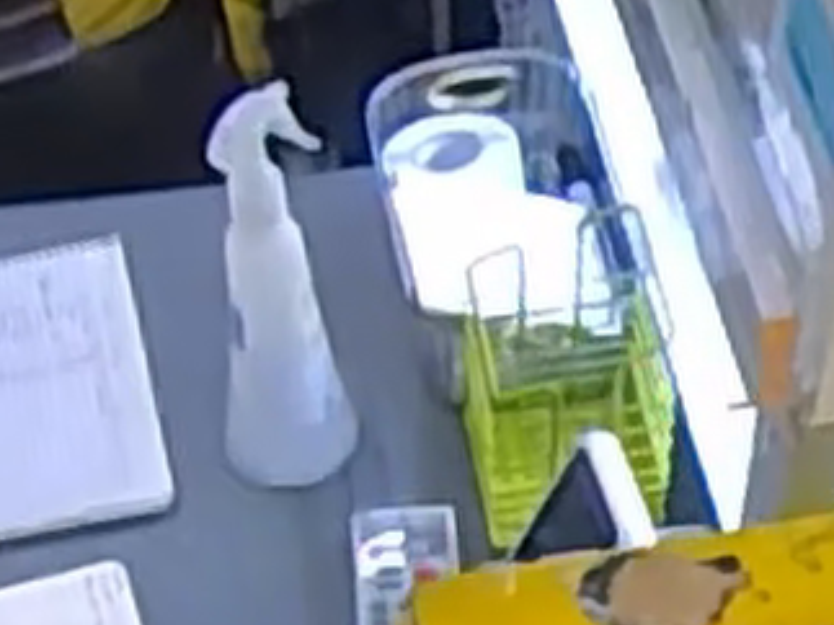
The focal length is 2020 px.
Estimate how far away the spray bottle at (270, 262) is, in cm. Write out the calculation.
Edges: (265, 84), (293, 491)
Physical size ≈ 20.7 cm
Size in the image = √((293 - 265)² + (491 - 84)²) = 408 px
Depth = focal length × physical size / size in the image = 2020 × 20.7 / 408 = 102.5 cm
